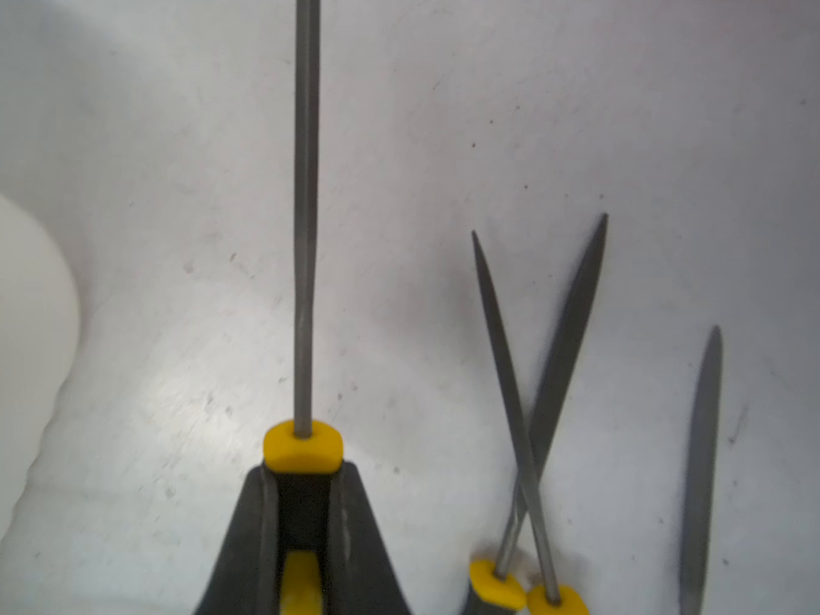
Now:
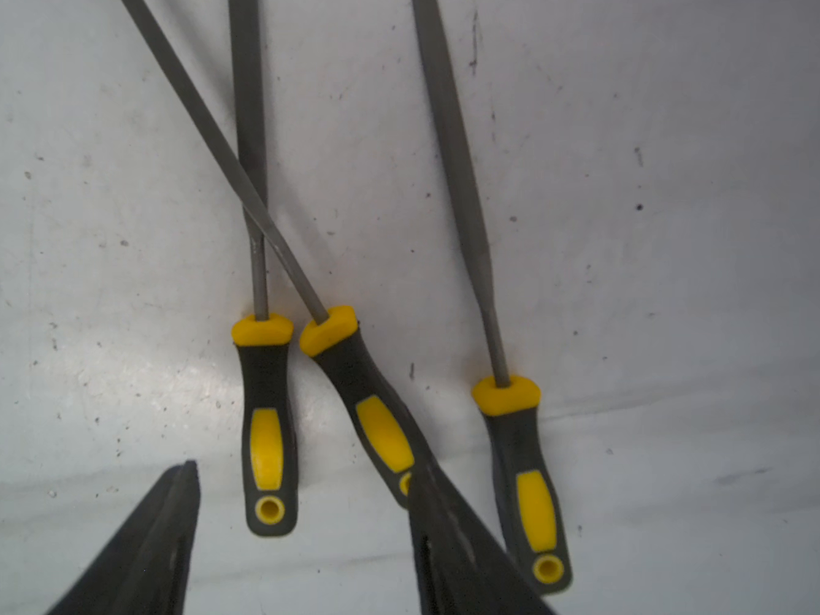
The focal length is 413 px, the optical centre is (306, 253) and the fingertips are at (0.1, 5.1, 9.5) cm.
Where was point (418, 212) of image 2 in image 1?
[648, 531]
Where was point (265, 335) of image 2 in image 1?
[502, 596]
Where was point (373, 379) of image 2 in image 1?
out of view
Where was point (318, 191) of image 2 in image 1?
[571, 488]
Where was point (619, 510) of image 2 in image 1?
out of view
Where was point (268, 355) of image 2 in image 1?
[497, 611]
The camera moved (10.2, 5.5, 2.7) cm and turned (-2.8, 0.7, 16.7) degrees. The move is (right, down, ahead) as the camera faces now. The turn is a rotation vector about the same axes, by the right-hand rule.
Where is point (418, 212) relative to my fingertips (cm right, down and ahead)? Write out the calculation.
Match in image 1: (648, 531)
Lens distortion: small
Corrected for the turn = (648, 531) rotated by (2.8, -0.7, -16.7) degrees = (691, 396)
Shift in x = 691 - 418 = 273 px
Pixels from centre = 691 - 306 = 385 px
Depth = (focal length * move right - pixels from centre * move ahead) / shift = (413 * 10.2 - 385 * 2.7) / 273 = (4212.6 - 1039.5) / 273 = 3173.1 / 273 = 11.6 cm
Right of the camera = (x - centre x) * depth / focal length = (418 - 306) * 11.6 / 413 = 3.1 cm
Down from the camera = (y - centre y) * depth / focal length = (212 - 253) * 11.6 / 413 = -1.2 cm
Offset = (right, down, depth) - fingertips = (3.1, -1.2, 11.6) - (0.1, 5.1, 9.5) = (3.0, -6.3, 2.1) cm
Between the fingers? no
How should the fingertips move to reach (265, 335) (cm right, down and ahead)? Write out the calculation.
Match in image 1: (502, 596)
Lens distortion: small
Corrected for the turn = (502, 596) rotated by (2.8, -0.7, -16.7) degrees = (573, 495)
Shift in x = 573 - 265 = 308 px
Pixels from centre = 573 - 306 = 267 px
Depth = (focal length * move right - pixels from centre * move ahead) / shift = (413 * 10.2 - 267 * 2.7) / 308 = (4212.6 - 720.9) / 308 = 3491.7 / 308 = 11.3 cm
Right of the camera = (x - centre x) * depth / focal length = (265 - 306) * 11.3 / 413 = -1.1 cm
Down from the camera = (y - centre y) * depth / focal length = (335 - 253) * 11.3 / 413 = 2.2 cm
Offset = (right, down, depth) - fingertips = (-1.1, 2.2, 11.3) - (0.1, 5.1, 9.5) = (-1.2, -2.9, 1.8) cm
Between the fingers? no
